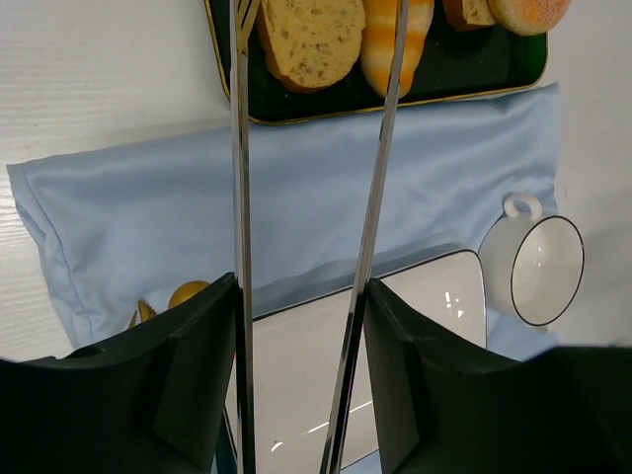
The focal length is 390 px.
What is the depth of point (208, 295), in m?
0.12
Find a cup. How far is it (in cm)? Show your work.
Pixel: (531, 251)
Edges: (506, 312), (555, 215)
Size in the image = sqrt((555 - 506)^2 + (312 - 215)^2) = 109 px
Actual size ≈ 10.2 cm
Distance from the camera = focal length * actual size / size in the image = 390 * 10.2 / 109 = 36.5 cm
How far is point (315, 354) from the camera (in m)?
0.31
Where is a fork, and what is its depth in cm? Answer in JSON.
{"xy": [240, 197], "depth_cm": 26.6}
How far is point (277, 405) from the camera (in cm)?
30.5
